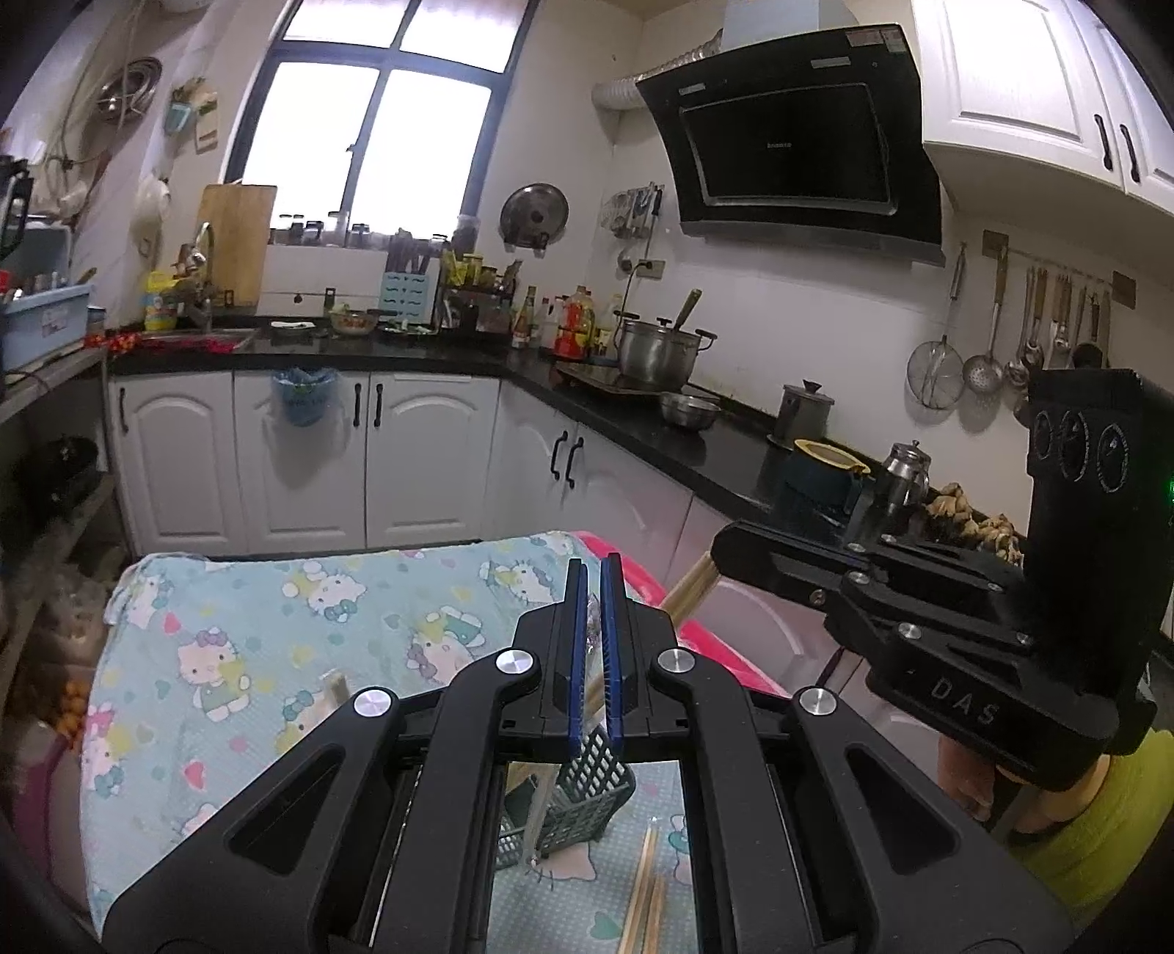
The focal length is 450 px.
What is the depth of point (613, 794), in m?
0.251
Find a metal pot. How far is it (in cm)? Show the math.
Pixel: (658, 356)
Opposite edges: (616, 339), (694, 363)
Span in the image = √((694 − 616)² + (363 − 339)²) = 82 px
True span ≈ 22.4 cm
Depth = focal length × true span ÷ span in the image = 450 × 22.4 ÷ 82 = 122.9 cm
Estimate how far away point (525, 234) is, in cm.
171.6
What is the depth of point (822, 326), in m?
1.068
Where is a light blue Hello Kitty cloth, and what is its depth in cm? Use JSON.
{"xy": [218, 657], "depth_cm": 33.7}
